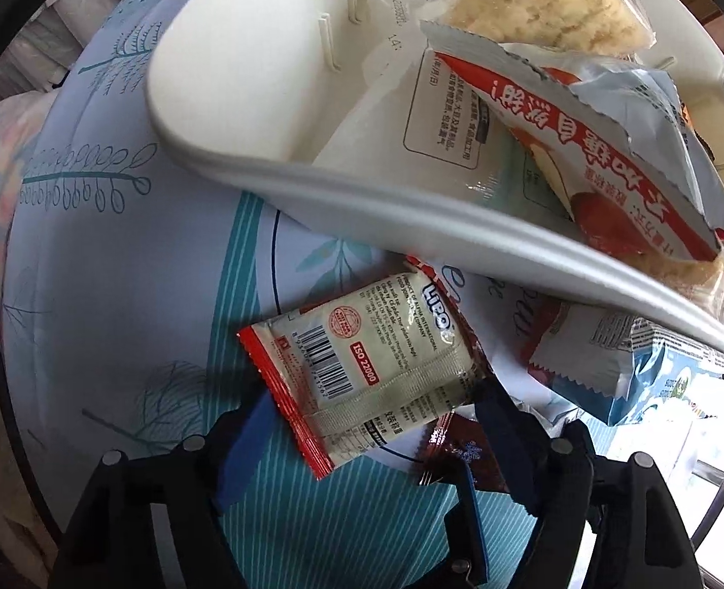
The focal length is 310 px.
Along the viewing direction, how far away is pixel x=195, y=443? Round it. approximately 0.07 m
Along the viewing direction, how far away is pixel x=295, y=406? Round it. approximately 0.10 m
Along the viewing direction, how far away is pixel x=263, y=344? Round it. approximately 0.10 m
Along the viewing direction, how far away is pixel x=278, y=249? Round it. approximately 0.11 m
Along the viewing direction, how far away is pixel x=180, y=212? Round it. approximately 0.10 m
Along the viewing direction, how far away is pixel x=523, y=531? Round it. approximately 0.12 m
